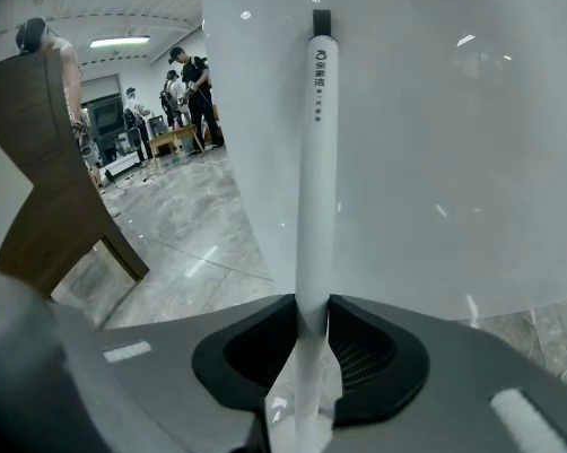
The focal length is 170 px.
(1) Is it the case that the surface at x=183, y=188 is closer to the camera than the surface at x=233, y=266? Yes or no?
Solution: no
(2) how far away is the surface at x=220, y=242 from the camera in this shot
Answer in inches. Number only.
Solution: 22.9
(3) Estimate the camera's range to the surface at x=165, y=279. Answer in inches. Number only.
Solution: 19.0
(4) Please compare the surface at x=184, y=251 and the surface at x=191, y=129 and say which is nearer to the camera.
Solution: surface at x=184, y=251
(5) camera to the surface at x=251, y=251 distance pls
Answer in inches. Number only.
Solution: 20.4
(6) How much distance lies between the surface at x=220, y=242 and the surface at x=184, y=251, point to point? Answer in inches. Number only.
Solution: 5.5
